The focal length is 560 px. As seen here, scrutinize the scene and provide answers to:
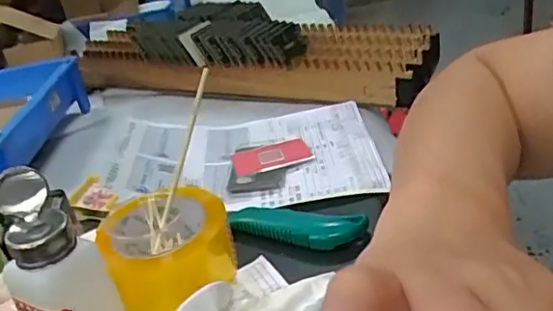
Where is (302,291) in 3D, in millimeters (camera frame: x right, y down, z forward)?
(19, 103, 427)

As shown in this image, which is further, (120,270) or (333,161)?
(333,161)

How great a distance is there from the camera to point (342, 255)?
19.04 inches

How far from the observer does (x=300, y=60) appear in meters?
0.73

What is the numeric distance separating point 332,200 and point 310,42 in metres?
0.31

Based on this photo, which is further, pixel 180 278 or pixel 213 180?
pixel 213 180

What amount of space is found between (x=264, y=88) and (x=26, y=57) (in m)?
0.53

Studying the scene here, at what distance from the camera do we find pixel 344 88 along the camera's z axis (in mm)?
736

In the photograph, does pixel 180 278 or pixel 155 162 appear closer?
pixel 180 278

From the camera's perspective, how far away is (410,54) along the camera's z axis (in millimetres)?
726

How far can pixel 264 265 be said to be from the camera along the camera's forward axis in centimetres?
47.5

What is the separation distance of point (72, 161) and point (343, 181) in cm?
37.8

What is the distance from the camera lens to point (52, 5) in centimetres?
113.5

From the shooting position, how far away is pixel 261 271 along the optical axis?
473mm

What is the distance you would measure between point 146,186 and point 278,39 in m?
0.29

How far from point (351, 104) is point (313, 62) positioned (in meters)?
0.07

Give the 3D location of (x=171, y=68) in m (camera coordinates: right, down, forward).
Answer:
(-0.147, -0.123, 0.790)

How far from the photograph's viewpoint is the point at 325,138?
0.65 m

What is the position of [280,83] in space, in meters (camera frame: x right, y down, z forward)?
(0.006, -0.096, 0.754)

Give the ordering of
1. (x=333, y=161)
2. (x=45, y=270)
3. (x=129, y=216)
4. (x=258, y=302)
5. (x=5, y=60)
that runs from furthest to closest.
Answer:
(x=5, y=60) → (x=333, y=161) → (x=129, y=216) → (x=258, y=302) → (x=45, y=270)

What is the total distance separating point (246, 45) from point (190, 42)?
0.253 feet

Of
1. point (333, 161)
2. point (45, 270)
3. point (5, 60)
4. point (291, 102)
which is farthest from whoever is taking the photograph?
point (5, 60)

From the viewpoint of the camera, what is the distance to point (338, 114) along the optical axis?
2.263 feet
